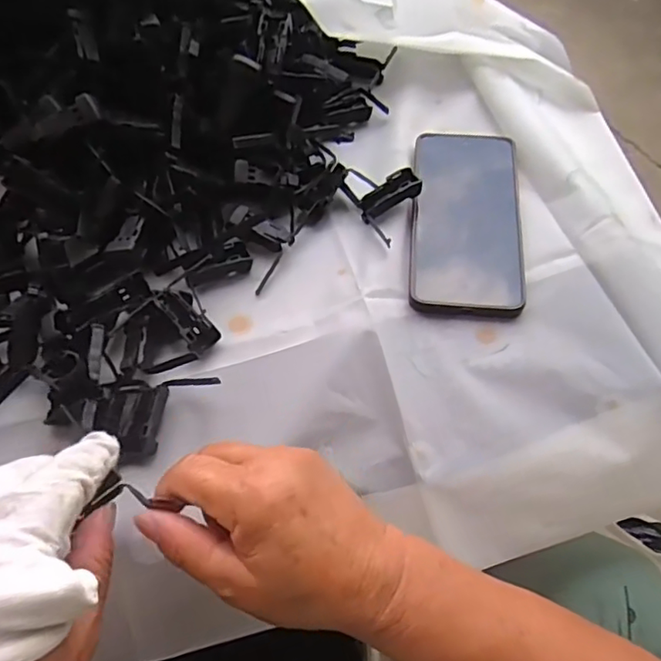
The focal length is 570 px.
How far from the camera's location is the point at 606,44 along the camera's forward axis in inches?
55.65

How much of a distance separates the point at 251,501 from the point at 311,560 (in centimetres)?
3.6

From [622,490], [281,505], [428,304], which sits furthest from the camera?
[428,304]

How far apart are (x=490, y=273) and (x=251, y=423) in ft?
0.640

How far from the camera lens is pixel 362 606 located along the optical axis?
24.5 cm

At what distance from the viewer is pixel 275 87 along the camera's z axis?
0.429 meters

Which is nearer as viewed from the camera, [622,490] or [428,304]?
[622,490]

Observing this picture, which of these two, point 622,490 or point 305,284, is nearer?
point 622,490

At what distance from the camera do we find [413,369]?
363mm

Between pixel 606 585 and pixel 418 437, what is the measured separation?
15.5cm

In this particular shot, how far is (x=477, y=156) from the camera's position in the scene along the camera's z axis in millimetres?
452

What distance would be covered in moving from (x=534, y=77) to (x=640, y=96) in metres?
1.076

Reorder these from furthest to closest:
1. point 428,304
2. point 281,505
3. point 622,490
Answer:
1. point 428,304
2. point 622,490
3. point 281,505

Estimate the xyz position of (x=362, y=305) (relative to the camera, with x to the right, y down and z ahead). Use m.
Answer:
(0.021, -0.016, 0.379)

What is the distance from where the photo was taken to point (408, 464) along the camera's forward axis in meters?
0.332

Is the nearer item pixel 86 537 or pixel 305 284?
pixel 86 537

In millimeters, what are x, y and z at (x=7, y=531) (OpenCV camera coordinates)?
(-122, 75, 210)

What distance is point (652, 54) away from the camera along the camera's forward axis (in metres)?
1.390

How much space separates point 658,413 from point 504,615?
0.164 m

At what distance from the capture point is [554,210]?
433 millimetres

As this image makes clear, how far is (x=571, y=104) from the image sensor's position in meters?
0.519

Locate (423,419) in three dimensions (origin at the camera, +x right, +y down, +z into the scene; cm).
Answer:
(5.6, 5.5, 34.5)

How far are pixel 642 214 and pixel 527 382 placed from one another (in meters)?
0.216
